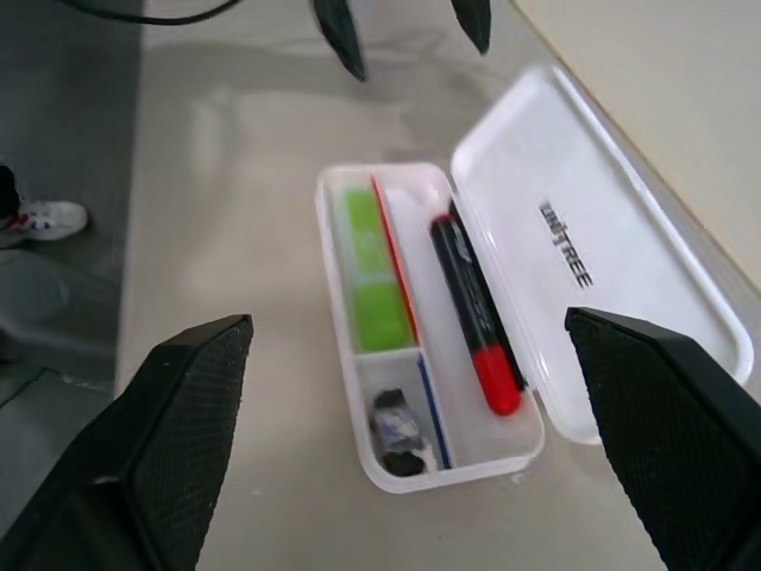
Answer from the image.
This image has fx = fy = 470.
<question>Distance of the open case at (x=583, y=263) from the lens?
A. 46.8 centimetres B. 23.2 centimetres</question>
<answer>B.</answer>
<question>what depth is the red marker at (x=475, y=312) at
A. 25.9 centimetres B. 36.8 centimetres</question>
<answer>A.</answer>
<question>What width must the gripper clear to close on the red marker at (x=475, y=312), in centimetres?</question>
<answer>1.6 centimetres</answer>
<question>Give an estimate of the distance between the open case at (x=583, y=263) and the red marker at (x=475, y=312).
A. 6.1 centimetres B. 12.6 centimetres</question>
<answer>A.</answer>
